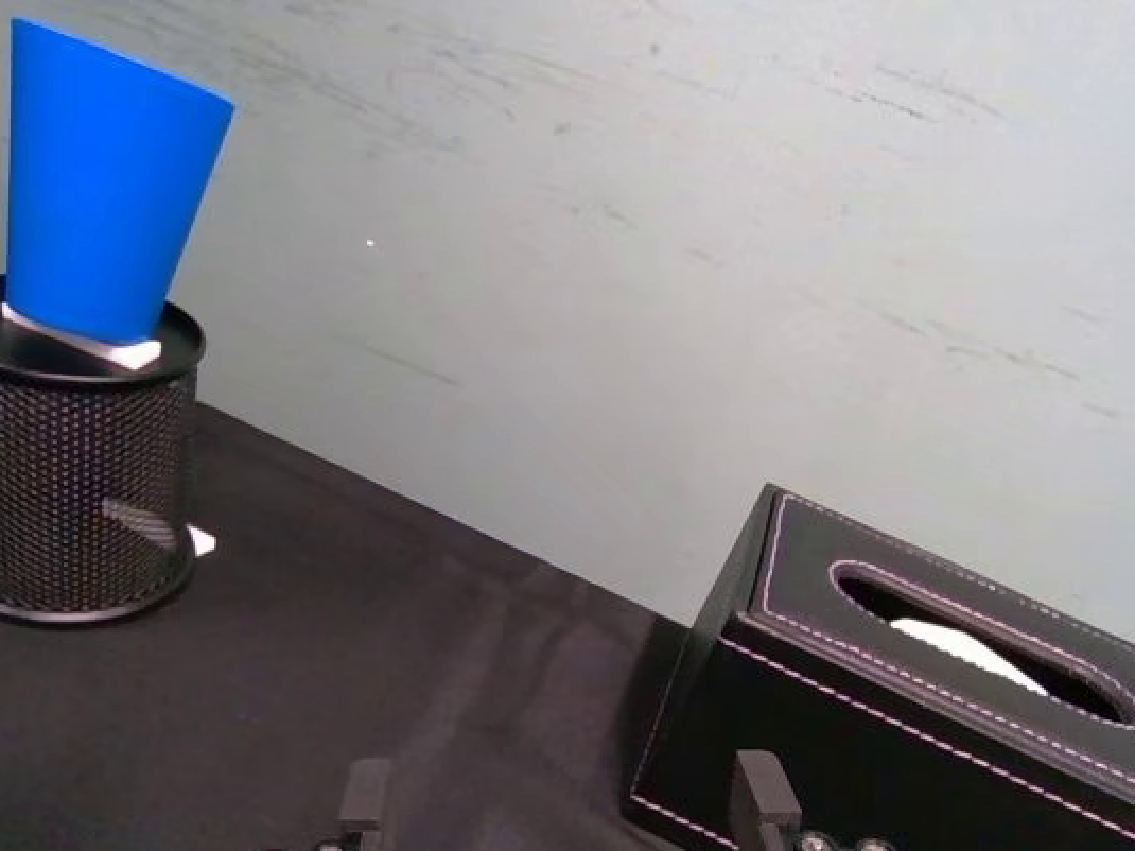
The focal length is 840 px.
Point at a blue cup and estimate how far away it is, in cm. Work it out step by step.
Pixel: (117, 139)
Edges: (32, 319), (126, 58)
Size in pixels = √((126 - 32)² + (319 - 58)²) = 277 px
Actual size ≈ 8.2 cm
Distance from the camera = focal length × actual size / size in pixels = 840 × 8.2 / 277 = 24.9 cm
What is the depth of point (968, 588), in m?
0.34
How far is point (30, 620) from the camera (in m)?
0.29
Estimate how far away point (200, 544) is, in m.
0.36
